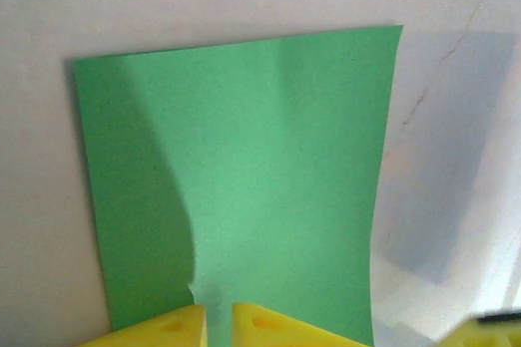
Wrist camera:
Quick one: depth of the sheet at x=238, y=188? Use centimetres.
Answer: 8.8 cm
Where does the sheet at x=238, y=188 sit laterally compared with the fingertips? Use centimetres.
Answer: right 0.5 cm
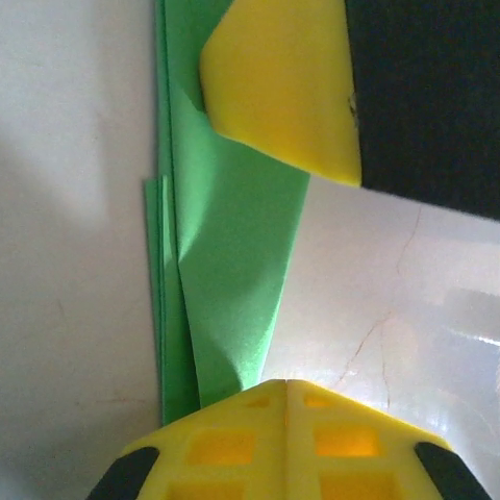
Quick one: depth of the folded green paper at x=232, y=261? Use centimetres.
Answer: 8.6 cm
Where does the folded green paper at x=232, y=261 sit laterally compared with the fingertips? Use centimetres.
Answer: left 1.1 cm
